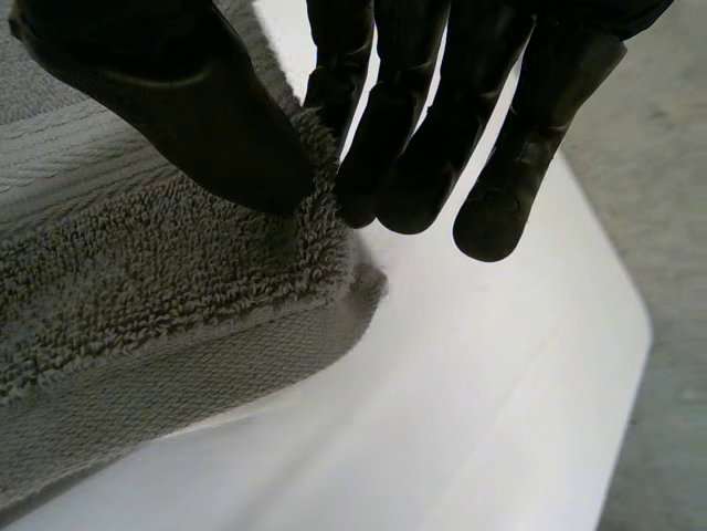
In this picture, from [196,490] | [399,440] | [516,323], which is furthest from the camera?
[516,323]

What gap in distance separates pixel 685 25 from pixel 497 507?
0.50m

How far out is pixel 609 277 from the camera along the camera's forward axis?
20.36 inches

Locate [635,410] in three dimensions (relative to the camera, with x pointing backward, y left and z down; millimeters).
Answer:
(-621, -412, 215)

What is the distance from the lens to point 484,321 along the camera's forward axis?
32.4 centimetres

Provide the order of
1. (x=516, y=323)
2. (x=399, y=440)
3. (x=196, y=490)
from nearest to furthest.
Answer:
(x=196, y=490) < (x=399, y=440) < (x=516, y=323)

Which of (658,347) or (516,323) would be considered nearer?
(516,323)

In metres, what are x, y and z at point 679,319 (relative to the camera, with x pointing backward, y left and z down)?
(-0.542, -0.416, 0.072)

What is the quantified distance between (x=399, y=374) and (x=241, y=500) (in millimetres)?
110

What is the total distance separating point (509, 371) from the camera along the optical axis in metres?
0.32

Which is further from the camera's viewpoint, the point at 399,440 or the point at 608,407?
the point at 608,407

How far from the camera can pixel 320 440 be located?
0.21 metres

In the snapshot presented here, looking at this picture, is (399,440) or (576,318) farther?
(576,318)

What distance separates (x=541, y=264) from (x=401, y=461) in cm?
25.9

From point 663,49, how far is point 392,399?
48.3 cm

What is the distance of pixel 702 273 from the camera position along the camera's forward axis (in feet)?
1.68

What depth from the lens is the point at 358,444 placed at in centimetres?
22.3

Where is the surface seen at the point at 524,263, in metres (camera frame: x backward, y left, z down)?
(-0.393, -0.158, 0.002)

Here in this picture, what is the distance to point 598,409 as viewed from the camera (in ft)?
1.28

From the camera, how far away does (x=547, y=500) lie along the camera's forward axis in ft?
1.00

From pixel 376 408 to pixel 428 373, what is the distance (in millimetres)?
48

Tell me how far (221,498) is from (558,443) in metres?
0.27

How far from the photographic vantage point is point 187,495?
16.9 cm
